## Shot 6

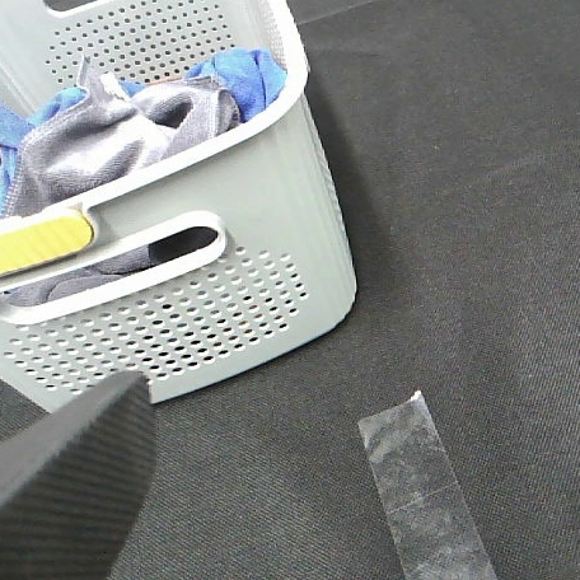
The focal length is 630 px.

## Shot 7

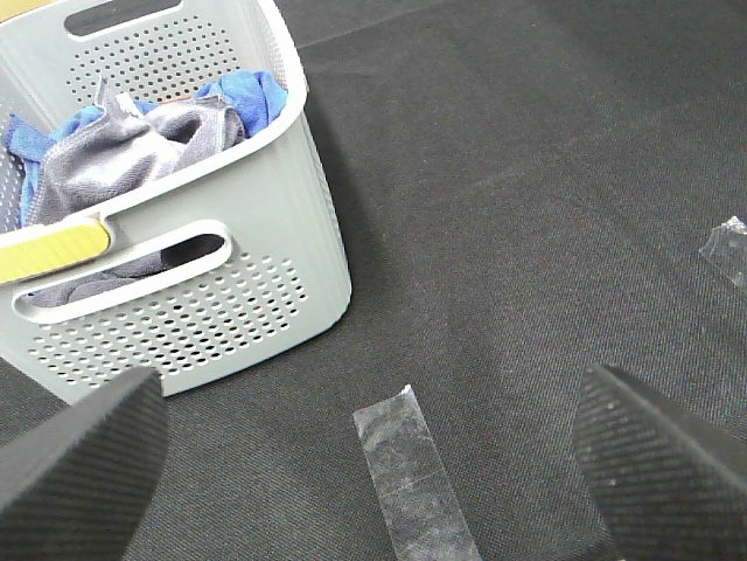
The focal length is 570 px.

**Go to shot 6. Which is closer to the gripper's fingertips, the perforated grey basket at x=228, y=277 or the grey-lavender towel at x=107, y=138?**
The perforated grey basket

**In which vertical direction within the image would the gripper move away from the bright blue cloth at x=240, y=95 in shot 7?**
Down

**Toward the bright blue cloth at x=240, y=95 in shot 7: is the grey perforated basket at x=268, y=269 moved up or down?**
Up

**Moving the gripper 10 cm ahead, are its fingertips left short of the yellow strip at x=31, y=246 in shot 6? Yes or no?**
Yes

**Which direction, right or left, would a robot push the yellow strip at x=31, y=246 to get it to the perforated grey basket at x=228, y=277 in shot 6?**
Right

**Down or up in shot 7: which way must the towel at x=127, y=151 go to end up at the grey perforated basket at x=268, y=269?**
Down

